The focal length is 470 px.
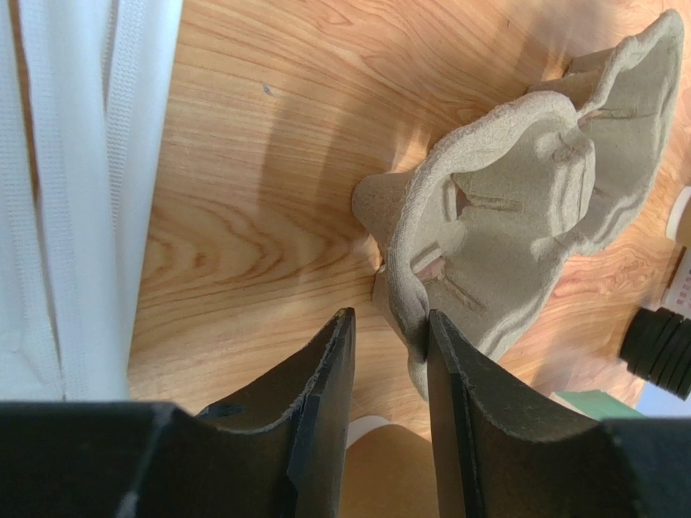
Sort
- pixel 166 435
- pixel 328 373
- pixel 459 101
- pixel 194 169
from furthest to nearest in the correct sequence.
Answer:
1. pixel 459 101
2. pixel 194 169
3. pixel 328 373
4. pixel 166 435

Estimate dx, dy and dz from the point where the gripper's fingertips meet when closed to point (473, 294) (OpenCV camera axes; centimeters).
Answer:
(3.4, -0.7, 2.5)

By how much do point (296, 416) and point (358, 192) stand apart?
103 millimetres

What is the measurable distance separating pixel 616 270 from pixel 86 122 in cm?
43.4

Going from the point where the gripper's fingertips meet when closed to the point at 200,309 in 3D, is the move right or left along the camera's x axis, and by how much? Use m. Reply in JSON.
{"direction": "left", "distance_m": 0.057}

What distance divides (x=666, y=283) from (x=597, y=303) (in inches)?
10.54

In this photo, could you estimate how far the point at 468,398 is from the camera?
0.256 feet

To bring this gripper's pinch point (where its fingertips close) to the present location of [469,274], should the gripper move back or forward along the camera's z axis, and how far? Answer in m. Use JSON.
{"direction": "forward", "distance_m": 0.030}

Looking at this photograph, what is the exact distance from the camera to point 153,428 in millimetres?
34

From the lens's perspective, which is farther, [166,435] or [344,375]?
[344,375]

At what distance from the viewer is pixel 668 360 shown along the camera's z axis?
0.481 meters

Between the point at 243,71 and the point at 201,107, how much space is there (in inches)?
0.59

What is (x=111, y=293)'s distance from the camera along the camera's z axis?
0.377 ft

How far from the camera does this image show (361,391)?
0.208 m

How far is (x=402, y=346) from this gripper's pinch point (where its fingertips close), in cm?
7.3

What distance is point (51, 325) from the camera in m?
0.109

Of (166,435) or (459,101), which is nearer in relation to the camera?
(166,435)

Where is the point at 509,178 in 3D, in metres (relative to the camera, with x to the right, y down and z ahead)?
(0.058, -0.029, 0.161)

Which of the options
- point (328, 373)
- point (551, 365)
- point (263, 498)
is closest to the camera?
point (263, 498)

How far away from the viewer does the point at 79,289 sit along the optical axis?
0.110 meters

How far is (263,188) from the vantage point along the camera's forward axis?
14.1 centimetres

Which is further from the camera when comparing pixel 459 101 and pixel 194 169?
pixel 459 101

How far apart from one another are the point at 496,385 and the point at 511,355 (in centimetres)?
24.2

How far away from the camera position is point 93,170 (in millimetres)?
104

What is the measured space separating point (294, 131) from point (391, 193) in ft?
0.113

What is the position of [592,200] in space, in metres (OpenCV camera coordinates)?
(0.113, -0.027, 0.202)

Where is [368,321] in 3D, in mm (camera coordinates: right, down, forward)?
(10, 26, 194)
